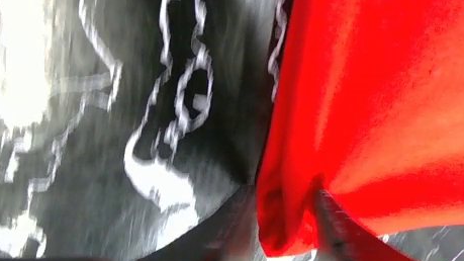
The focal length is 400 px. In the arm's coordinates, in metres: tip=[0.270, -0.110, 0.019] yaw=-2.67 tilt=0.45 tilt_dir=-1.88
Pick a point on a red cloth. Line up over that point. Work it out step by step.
Red cloth: at (443, 99)
Going straight down, the gripper lands at: (283, 199)
Error right in the picture ~ 0.066 m
Error up in the picture ~ 0.032 m
Picture right, in the arm's axes = (cos(yaw), sin(yaw)) = (cos(-2.67), sin(-2.67)) = (-0.891, -0.454)
Picture up, in the arm's axes = (-sin(yaw), cos(yaw)) = (0.454, -0.891)
Move = error right * picture right + error up * picture up = 0.066 * (-0.891, -0.454) + 0.032 * (0.454, -0.891) = (-0.044, -0.058) m
New position = tip + move = (0.270, -0.110) + (-0.044, -0.058) = (0.226, -0.168) m
Length of the move = sqrt((-0.044)**2 + (-0.058)**2) = 0.073 m
Already lined up (within 0.02 m)? 0.073 >= 0.02, so no
